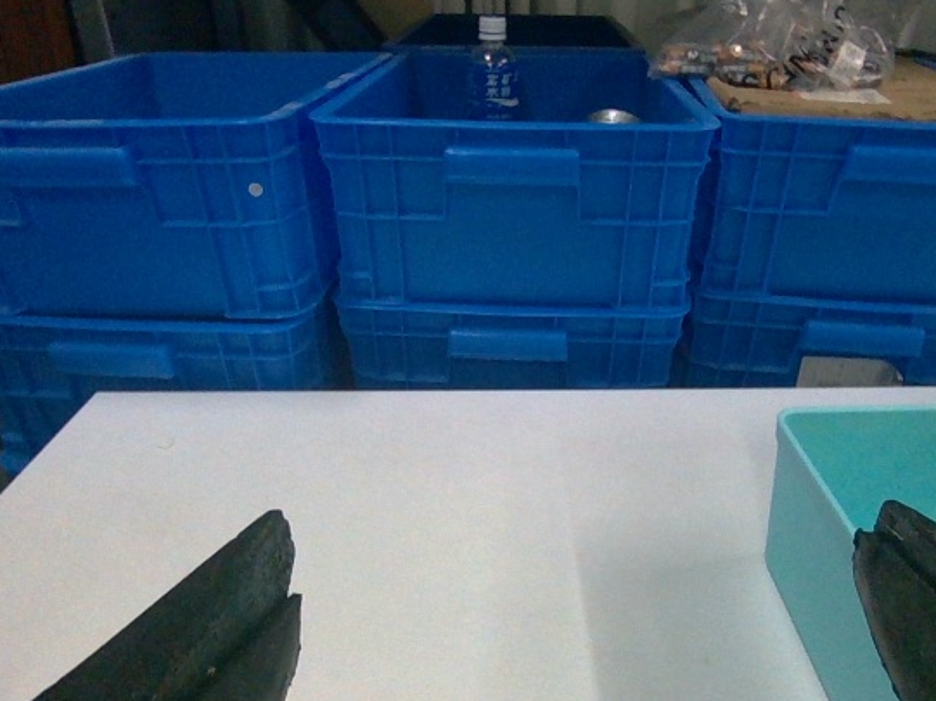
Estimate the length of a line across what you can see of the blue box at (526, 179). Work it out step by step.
True size ≈ 28.7 cm
Opposite edges: (332, 178), (695, 181)
Size in pixels = √((695 − 332)² + (181 − 178)²) = 363 px
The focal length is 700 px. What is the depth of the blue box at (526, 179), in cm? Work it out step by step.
Distance = focal length × true size / size in pixels = 700 × 28.7 / 363 = 55.3 cm
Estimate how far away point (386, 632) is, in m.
0.380
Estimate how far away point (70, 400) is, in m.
0.617
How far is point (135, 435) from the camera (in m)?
0.532
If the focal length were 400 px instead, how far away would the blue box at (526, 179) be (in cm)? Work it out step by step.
Distance = focal length × true size / size in pixels = 400 × 28.7 / 363 = 31.6 cm
